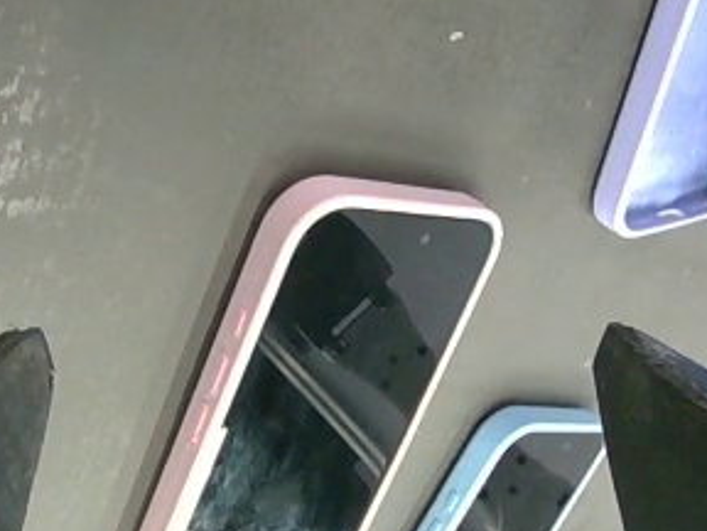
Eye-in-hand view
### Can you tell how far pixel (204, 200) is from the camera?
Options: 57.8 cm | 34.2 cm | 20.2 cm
20.2 cm

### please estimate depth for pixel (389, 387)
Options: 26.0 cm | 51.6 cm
26.0 cm

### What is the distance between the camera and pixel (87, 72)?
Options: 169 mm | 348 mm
169 mm

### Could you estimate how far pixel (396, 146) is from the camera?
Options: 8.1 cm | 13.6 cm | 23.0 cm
23.0 cm

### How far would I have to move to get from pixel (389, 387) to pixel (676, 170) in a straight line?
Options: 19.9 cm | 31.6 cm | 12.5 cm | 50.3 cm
12.5 cm

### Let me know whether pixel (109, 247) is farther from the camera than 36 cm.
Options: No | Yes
No

